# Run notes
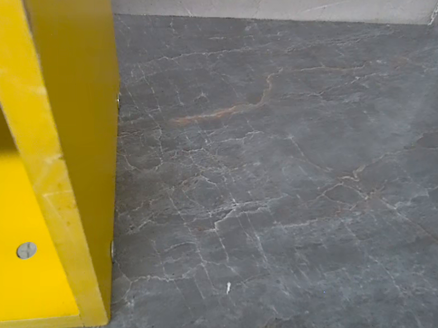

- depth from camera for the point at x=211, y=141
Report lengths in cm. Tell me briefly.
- Somewhere near 27.4 cm.
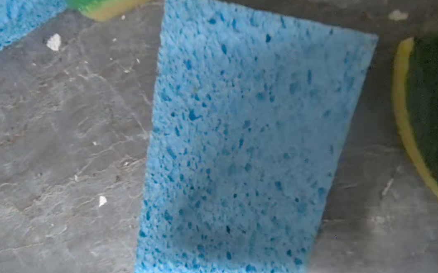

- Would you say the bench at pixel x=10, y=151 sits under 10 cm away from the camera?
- nope
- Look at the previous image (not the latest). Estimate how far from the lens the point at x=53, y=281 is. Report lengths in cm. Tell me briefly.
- Its depth is about 17.7 cm.
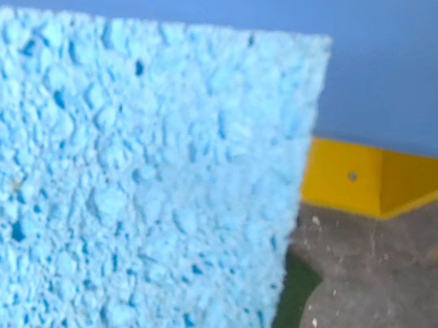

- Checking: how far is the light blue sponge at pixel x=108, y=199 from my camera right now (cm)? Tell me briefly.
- Depth: 6.4 cm.
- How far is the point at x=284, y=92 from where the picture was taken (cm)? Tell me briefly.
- Somewhere near 7.2 cm.
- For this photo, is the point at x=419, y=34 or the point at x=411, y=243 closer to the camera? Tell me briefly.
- Should be the point at x=419, y=34.
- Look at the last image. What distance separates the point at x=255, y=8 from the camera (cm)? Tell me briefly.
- Somewhere near 34.9 cm.
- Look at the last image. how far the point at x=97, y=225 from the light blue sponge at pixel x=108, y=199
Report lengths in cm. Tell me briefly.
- Just about 0.5 cm.
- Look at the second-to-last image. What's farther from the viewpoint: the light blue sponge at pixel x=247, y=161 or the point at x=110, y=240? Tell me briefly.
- The point at x=110, y=240 is further.
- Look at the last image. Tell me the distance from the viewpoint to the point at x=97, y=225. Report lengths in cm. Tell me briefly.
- 6.3 cm.
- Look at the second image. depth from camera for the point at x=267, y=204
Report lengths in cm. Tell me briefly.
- 11.1 cm or so.
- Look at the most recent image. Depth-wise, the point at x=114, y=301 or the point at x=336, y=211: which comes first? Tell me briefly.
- Closer: the point at x=114, y=301
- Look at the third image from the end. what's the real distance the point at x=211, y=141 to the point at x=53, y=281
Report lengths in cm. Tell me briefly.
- Best guess: 14.1 cm.
